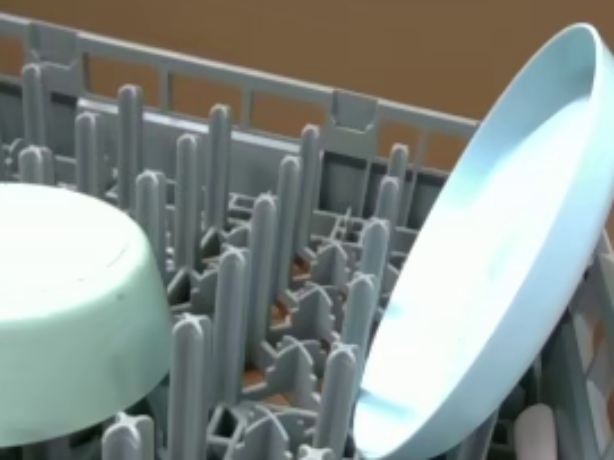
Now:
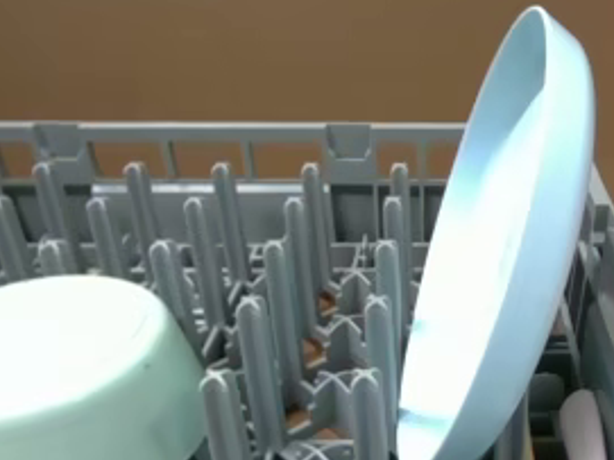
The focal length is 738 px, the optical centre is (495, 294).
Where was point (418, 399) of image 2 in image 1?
[380, 383]
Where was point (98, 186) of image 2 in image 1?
[85, 101]
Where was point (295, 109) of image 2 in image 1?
[301, 68]
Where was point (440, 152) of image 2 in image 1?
[442, 143]
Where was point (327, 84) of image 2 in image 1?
[338, 51]
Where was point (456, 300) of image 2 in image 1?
[437, 292]
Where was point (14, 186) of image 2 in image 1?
out of view
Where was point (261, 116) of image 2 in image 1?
[264, 67]
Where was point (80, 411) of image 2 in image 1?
[45, 328]
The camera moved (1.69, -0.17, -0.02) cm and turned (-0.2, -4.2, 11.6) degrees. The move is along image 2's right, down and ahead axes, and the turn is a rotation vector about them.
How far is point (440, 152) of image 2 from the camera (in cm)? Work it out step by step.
In image 1: (442, 143)
Lens distortion: small
Without the rotation = (442, 143) rotated by (0.2, 4.2, -11.6) degrees = (466, 149)
Parallax in x = 466 - 440 = 26 px
Pixels from centre = 466 - 495 = -29 px
Depth = (focal length * move right - pixels from centre * move ahead) / parallax = (738 * 1.69 - (-29) * (-0.02)) / 26 = (1247.22 - 0.58) / 26 = 1246.64 / 26 = 47.9 cm
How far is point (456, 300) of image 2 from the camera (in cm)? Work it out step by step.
In image 1: (437, 292)
Lens distortion: small
Without the rotation = (437, 292) rotated by (0.2, 4.2, -11.6) degrees = (491, 296)
Parallax in x = 491 - 456 = 35 px
Pixels from centre = 491 - 495 = -4 px
Depth = (focal length * move right - pixels from centre * move ahead) / parallax = (738 * 1.69 - (-4) * (-0.02)) / 35 = (1247.22 - 0.08) / 35 = 1247.14 / 35 = 35.6 cm
